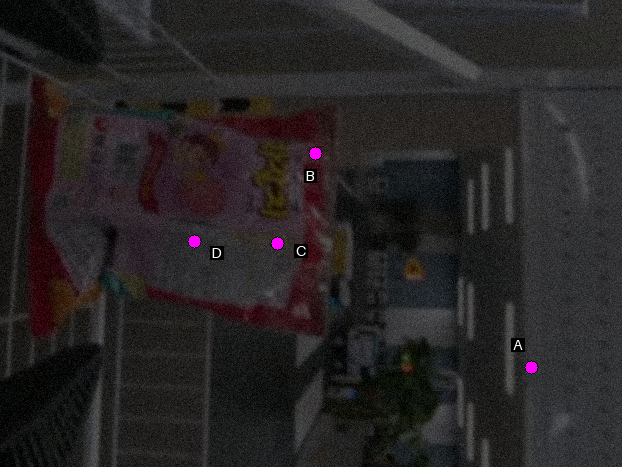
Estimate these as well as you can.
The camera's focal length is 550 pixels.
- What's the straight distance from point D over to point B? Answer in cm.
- The straight-line distance between point D and point B is 11.3 centimetres.
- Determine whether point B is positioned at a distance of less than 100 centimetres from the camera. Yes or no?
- Yes.
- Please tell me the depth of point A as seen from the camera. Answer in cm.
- Point A has a depth from the camera of 40.7 centimetres.
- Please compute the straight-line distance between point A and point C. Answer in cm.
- Point A and point C sit about 20.9 centimetres from each other.
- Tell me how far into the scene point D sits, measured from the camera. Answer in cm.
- In camera coordinates, point D has a depth of 37.4 centimetres.
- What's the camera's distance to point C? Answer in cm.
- The camera sees point C at a depth of 39.4 centimetres.
